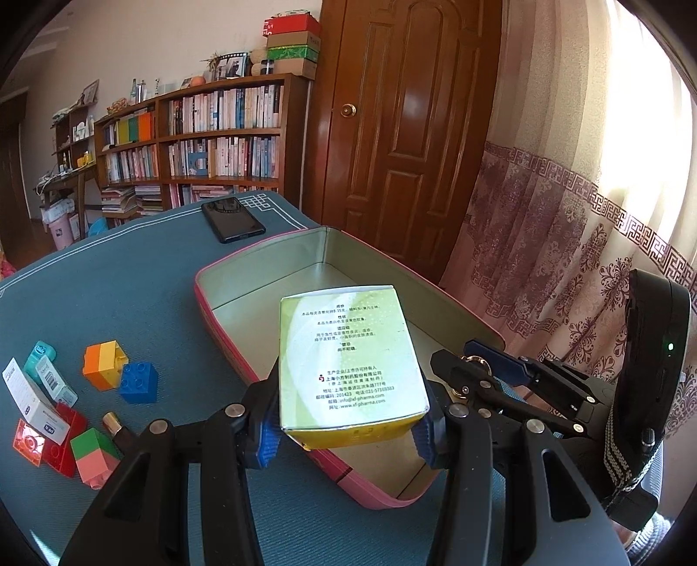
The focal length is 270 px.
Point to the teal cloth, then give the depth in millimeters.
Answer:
(131, 279), 279 millimeters

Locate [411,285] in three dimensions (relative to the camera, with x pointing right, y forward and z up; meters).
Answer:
(0.069, 0.269, 0.006)

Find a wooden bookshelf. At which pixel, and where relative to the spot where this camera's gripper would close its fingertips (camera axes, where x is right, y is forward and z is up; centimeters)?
[209,131], offset (-66.6, 90.3, 83.0)

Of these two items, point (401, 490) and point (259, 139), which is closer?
point (401, 490)

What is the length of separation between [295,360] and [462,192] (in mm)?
1339

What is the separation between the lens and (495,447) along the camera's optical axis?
0.061 meters

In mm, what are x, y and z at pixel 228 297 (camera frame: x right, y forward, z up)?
(-119, 259, -6)

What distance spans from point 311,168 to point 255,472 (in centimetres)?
134.0

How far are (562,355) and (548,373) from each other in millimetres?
549

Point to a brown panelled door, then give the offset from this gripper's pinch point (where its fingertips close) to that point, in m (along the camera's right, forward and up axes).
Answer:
(405, 131), offset (0.285, 0.926, 0.775)

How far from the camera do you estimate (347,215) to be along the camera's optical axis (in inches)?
53.55

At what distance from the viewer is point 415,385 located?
0.075m

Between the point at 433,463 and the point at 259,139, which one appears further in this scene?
the point at 259,139

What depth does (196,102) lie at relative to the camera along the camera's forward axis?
0.962 m

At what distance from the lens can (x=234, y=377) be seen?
0.690ft

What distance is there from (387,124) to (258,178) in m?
0.667

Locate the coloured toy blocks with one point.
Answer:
[118, 375]

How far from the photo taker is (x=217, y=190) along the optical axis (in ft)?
3.997

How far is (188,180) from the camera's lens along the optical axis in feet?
3.867

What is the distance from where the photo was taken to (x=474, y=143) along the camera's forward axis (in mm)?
1011

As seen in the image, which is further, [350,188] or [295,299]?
[350,188]
